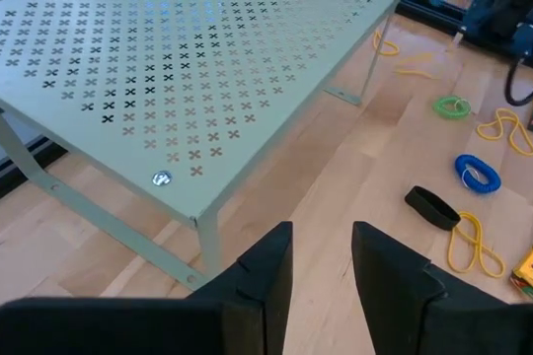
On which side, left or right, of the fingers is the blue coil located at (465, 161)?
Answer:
Right.
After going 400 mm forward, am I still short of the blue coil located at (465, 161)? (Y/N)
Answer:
N.
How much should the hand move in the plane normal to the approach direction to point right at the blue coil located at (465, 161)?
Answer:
Right 205 mm / down 57 mm.
